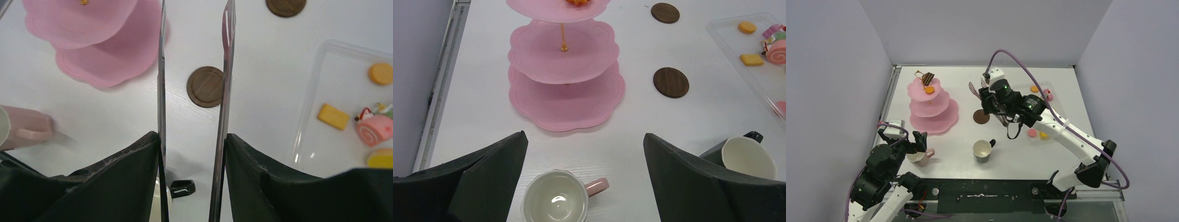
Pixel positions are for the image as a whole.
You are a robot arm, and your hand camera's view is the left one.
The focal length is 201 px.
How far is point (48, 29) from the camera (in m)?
0.335
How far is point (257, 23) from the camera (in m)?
0.443
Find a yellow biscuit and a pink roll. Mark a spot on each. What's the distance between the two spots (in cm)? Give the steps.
Yellow biscuit: pixel (333, 116), depth ≈ 40.1 cm
Pink roll: pixel (374, 129), depth ≈ 35.6 cm
Difference in the image plane ≈ 4.8 cm
Depth difference = 40.1 - 35.6 = 4.5 cm
Total distance = √(difference in the image plane² + depth difference²) = √(4.8² + 4.5²) = 6.6 cm
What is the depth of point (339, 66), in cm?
42.4
